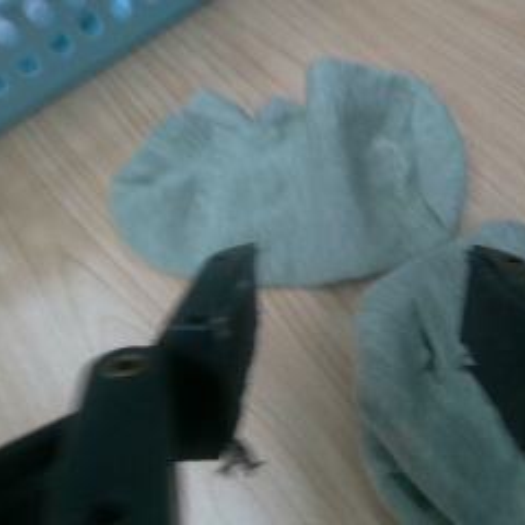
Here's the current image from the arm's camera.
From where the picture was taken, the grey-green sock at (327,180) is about sixteen centimetres away.
